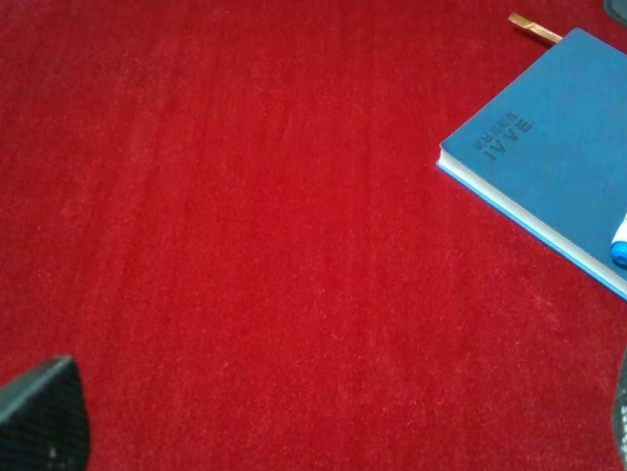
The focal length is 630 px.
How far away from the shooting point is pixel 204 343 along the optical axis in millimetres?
360

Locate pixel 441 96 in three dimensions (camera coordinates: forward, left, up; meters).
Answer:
(0.447, -0.090, 0.098)

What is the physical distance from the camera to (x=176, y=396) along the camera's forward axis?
345 millimetres

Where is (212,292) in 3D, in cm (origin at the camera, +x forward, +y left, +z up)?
(37.6, 5.9, -3.4)

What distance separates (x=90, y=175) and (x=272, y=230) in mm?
129

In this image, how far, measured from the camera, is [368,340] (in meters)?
0.357

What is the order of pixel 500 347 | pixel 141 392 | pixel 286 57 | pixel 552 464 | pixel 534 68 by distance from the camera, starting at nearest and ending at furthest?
pixel 141 392 → pixel 552 464 → pixel 500 347 → pixel 534 68 → pixel 286 57

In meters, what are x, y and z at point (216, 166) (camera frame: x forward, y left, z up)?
(0.424, 0.064, 0.046)

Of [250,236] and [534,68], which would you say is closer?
[250,236]

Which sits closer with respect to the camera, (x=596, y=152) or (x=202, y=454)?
(x=202, y=454)

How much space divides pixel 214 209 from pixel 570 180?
22.0 centimetres

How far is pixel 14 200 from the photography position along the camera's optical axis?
1.364 ft

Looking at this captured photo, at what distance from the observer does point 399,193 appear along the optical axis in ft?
1.334

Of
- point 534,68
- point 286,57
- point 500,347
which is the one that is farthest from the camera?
point 286,57

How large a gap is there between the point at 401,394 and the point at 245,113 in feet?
0.728

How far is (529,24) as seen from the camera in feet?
1.521

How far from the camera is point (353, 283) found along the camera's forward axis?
0.375 metres

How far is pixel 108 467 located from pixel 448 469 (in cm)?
25.6

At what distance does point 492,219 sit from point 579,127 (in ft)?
0.270

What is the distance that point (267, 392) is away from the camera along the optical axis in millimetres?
344

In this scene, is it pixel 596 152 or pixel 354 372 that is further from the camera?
pixel 596 152

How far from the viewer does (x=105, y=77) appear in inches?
18.45

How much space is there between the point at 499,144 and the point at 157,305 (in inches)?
9.08
